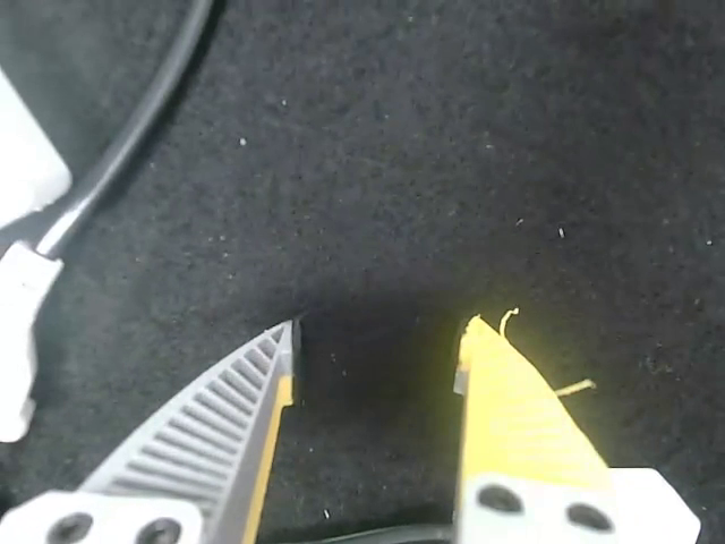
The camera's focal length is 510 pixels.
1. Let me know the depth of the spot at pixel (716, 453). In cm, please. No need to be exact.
14 centimeters.
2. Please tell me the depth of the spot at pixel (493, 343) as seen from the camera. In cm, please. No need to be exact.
11 centimeters.
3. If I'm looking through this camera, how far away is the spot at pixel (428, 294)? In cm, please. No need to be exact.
12 centimeters.
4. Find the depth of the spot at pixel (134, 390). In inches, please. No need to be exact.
5 inches.
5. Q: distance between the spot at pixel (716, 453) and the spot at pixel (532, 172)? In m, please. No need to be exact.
0.10 meters.
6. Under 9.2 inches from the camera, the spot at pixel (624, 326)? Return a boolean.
True
